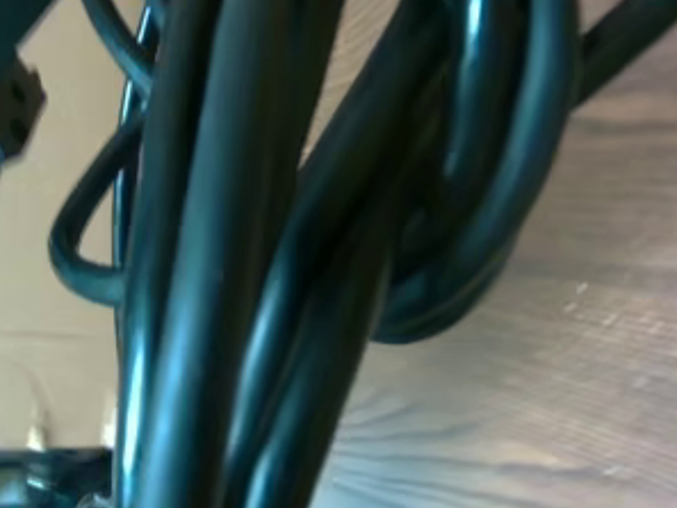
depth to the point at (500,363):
40.2 centimeters
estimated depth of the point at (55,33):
90.8 centimeters
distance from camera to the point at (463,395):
42.3 centimeters
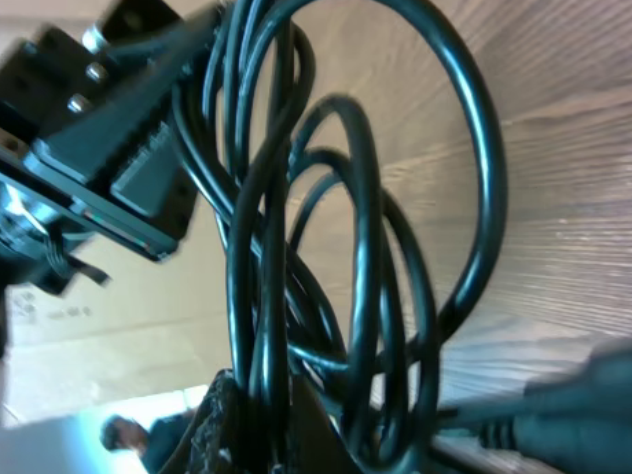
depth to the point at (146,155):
16.2 centimeters
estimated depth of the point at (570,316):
34.3 centimeters
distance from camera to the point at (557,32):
31.9 centimeters
